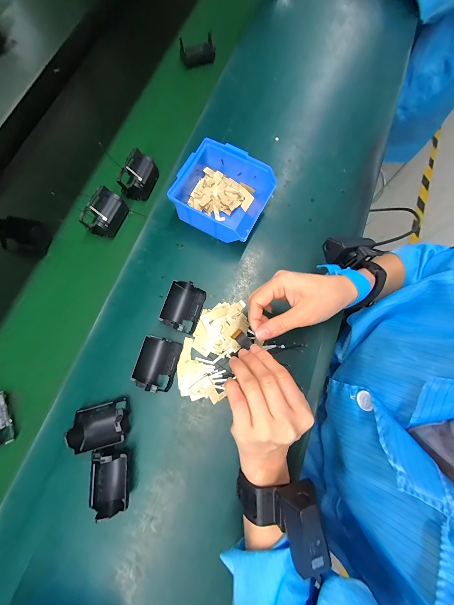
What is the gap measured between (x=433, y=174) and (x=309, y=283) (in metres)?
1.67

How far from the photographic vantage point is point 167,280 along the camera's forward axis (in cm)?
38.6

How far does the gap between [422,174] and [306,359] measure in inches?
61.32

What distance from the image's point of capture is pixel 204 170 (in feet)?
1.35

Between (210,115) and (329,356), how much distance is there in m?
0.49

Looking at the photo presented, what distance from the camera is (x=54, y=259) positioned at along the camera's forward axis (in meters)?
0.42

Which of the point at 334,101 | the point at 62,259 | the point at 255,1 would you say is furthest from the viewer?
the point at 255,1

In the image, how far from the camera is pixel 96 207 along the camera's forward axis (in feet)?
1.24

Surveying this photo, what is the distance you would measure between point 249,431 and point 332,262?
235mm

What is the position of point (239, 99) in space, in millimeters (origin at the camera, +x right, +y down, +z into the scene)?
(24, -401, 469)

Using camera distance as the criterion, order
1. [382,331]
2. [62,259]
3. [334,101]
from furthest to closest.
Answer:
[334,101]
[62,259]
[382,331]

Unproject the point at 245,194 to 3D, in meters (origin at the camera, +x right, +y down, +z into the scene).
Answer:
(0.032, -0.191, 0.418)

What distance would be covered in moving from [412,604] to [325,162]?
565mm

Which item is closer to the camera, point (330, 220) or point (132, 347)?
point (132, 347)

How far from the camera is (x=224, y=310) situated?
36.8 cm

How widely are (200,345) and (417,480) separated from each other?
0.27 metres

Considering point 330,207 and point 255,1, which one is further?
point 255,1

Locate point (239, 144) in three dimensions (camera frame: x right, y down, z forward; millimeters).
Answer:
(25, -304, 456)

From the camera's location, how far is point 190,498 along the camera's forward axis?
12.60 inches

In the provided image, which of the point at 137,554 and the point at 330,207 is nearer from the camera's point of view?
the point at 137,554

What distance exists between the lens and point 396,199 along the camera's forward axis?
120.5cm

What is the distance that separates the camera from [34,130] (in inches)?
30.32

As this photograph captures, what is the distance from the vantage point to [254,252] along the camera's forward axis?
402 mm
